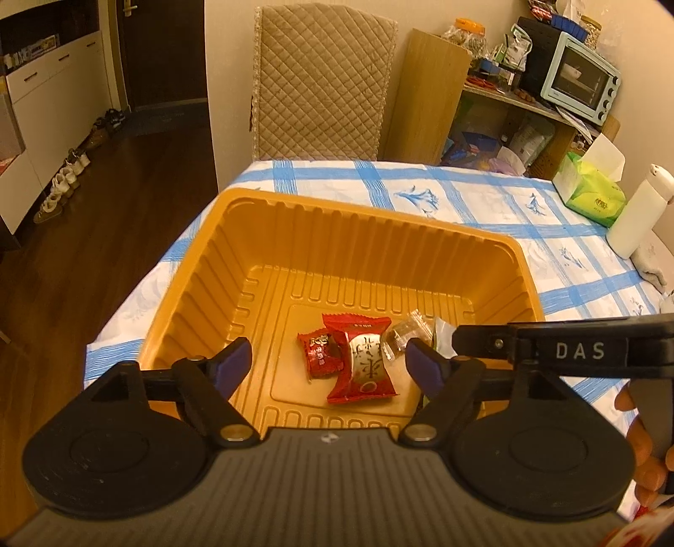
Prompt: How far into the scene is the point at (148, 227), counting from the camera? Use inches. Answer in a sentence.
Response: The depth of the point at (148, 227) is 52.2 inches.

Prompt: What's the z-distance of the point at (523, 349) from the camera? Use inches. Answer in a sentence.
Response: Looking through the camera, the point at (523, 349) is about 4.6 inches away.

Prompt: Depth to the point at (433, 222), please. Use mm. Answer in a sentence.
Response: In this image, the depth of the point at (433, 222) is roughly 255 millimetres.

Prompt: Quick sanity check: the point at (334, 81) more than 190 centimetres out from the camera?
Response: no

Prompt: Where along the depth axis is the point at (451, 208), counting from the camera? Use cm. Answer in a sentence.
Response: The point at (451, 208) is at a depth of 38.2 centimetres.

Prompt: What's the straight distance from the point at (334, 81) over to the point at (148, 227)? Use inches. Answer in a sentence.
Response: The real-world distance between the point at (334, 81) and the point at (148, 227) is approximately 42.2 inches.

